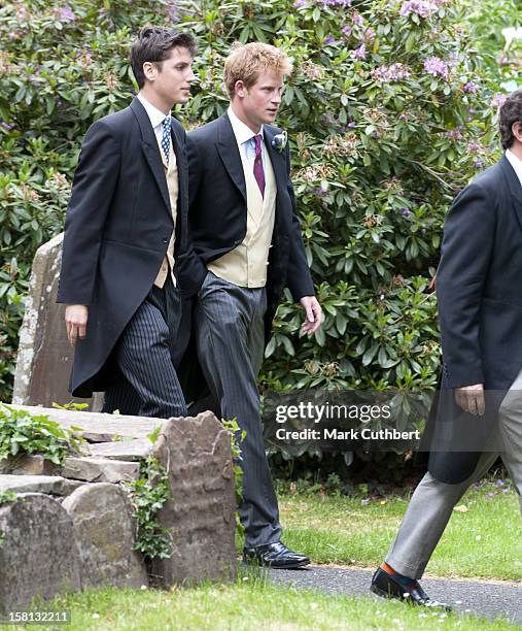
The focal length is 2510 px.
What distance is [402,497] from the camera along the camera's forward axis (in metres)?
16.7

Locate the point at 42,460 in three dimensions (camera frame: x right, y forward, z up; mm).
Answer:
(-803, 9227, -532)

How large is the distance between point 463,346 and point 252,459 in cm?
239

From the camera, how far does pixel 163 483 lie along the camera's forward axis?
356 inches

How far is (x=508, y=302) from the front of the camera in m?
9.44

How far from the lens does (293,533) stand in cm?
1345

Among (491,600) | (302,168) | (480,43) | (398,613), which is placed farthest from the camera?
(480,43)

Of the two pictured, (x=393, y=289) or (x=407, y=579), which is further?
(x=393, y=289)

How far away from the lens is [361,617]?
8.66m

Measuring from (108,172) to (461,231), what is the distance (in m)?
1.91

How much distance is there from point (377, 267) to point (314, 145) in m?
0.89

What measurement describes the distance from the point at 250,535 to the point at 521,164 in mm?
2559

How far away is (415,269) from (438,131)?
3.16 feet

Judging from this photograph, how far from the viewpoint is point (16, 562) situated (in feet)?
25.7

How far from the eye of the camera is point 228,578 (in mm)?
9492

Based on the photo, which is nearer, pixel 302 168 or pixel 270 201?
pixel 270 201

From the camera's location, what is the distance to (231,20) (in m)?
16.9

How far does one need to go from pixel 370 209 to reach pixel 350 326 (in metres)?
0.78

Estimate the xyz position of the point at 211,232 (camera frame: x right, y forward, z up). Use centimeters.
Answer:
(-23, 1180, 39)

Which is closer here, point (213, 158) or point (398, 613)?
point (398, 613)

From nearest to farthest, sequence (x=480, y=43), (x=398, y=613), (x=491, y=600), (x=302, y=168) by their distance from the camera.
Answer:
(x=398, y=613) → (x=491, y=600) → (x=302, y=168) → (x=480, y=43)

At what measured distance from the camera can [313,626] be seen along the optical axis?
816 centimetres

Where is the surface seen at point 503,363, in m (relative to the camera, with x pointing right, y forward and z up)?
(0.90, 9.34, -0.18)
